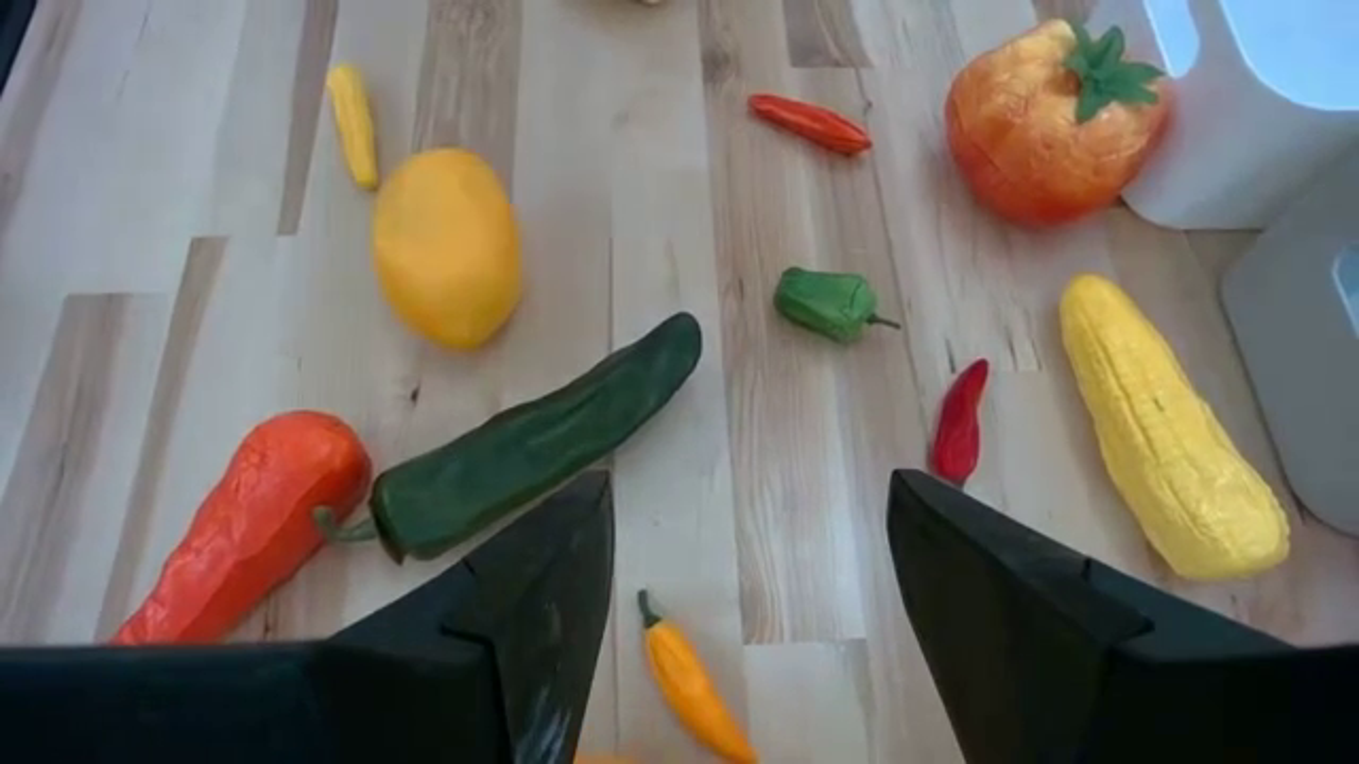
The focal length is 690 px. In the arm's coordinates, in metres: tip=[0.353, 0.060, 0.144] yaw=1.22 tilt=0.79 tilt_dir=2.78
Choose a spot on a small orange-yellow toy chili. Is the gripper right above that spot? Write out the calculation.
Small orange-yellow toy chili: at (697, 690)
Going straight down, the gripper lands at: (713, 611)
Error right in the picture ≈ -0.005 m
Error up in the picture ≈ -0.026 m
Picture right, in the arm's axes = (cos(yaw), sin(yaw)) = (cos(1.22), sin(1.22)) = (0.344, 0.939)
Picture up, in the arm's axes = (-sin(yaw), cos(yaw)) = (-0.939, 0.344)
Move = error right · picture right + error up · picture up = -0.005 · (0.344, 0.939) + (-0.026) · (-0.939, 0.344) = (0.023, -0.014) m
Target = tip + move = (0.353, 0.060) + (0.023, -0.014) = (0.376, 0.046) m
Length of the move = √(0.023² + (-0.014)²) = 0.027 m
Lined up (within 0.02 m)? 0.027 ≥ 0.02, so no
